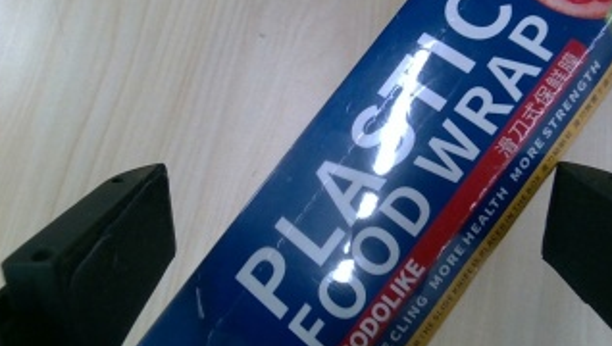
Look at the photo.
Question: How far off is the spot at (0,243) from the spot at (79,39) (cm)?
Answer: 12.4

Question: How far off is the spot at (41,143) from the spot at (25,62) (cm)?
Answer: 5.2

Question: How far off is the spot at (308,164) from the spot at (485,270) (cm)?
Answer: 16.6

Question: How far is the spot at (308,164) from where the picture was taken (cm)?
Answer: 8.2

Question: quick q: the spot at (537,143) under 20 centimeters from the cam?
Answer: Yes

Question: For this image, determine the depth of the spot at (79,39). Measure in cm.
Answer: 24.8

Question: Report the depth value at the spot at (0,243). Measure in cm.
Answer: 23.7

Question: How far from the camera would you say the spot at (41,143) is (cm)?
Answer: 24.2

